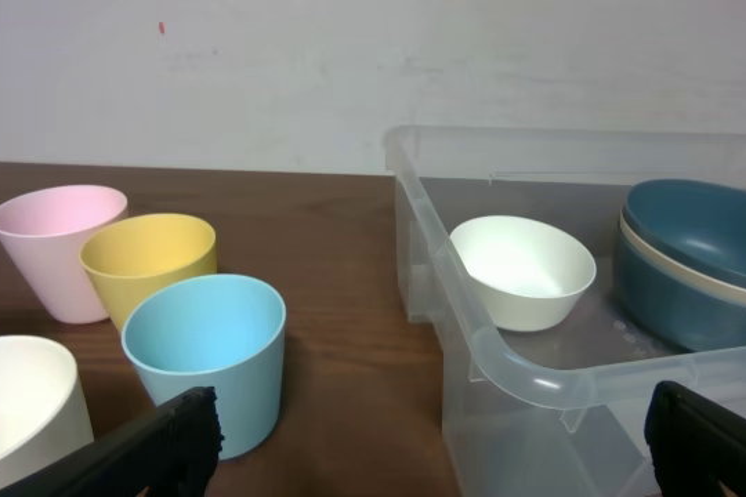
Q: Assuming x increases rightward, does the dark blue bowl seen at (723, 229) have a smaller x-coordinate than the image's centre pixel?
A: no
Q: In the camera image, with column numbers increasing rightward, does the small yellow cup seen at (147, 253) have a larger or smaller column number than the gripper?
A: smaller
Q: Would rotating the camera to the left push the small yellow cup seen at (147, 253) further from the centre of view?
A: no
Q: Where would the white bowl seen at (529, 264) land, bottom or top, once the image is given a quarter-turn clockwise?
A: bottom
